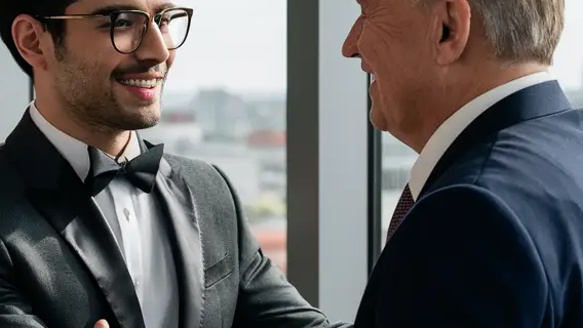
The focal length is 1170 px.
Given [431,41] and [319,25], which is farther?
[319,25]

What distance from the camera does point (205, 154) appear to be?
303 cm

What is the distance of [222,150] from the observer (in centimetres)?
295

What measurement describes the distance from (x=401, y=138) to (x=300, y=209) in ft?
3.12

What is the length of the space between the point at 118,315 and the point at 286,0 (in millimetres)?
903

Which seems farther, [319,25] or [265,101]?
[265,101]

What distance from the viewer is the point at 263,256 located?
211 centimetres

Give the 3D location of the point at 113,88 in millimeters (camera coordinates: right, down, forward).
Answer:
(-292, -124, 1911)

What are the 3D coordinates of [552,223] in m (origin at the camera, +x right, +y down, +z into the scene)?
(0.27, 0.06, 1.23)

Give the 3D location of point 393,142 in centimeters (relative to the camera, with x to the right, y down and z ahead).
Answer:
(22, -4, 252)

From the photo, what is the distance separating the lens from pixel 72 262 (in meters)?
1.78

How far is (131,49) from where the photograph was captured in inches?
75.7

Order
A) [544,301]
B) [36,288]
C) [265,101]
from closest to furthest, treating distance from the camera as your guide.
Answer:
[544,301]
[36,288]
[265,101]

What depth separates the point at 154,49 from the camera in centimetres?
193

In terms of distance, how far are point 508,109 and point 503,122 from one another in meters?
0.02

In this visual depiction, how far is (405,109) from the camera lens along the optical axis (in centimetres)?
145

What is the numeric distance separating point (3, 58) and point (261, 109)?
1021 millimetres

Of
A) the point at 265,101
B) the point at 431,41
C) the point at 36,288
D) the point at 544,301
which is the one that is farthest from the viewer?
the point at 265,101

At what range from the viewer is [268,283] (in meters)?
2.06

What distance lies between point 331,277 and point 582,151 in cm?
112

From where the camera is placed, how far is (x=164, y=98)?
3.06m

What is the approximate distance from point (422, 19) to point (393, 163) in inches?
44.3

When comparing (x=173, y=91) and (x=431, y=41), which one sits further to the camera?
(x=173, y=91)
